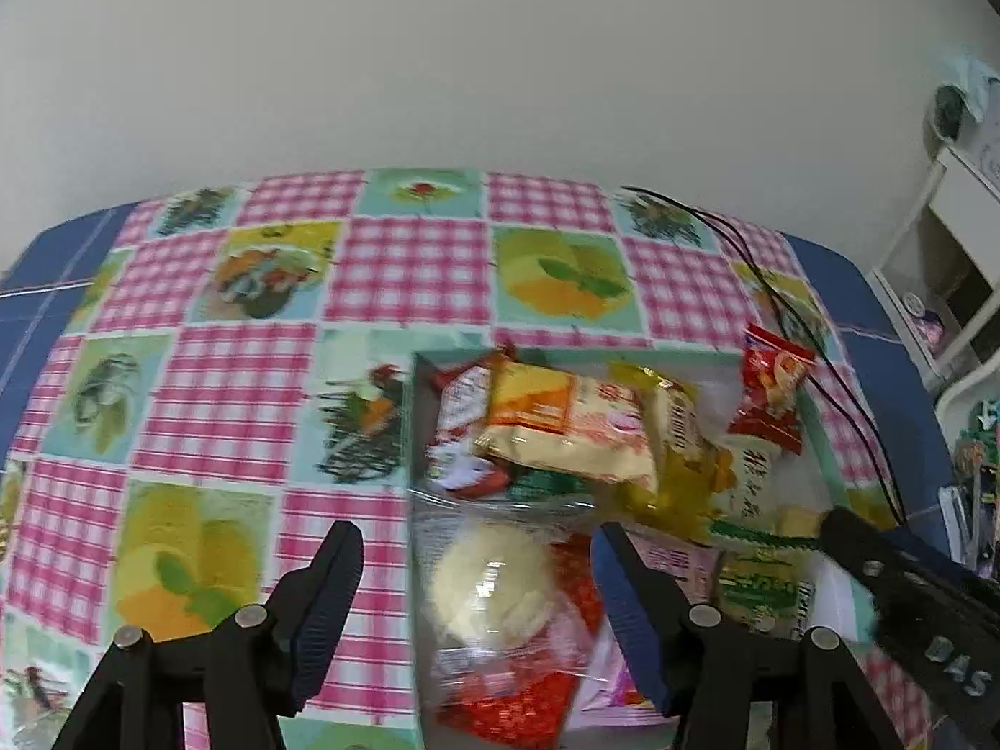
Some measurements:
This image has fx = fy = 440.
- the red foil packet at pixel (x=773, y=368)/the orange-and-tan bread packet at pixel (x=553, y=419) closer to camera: the orange-and-tan bread packet
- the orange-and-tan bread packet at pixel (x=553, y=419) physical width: 1.8 in
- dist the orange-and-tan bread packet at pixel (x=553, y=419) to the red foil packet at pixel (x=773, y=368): 7.1 in
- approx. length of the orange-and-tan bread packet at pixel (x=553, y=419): 2.9 in
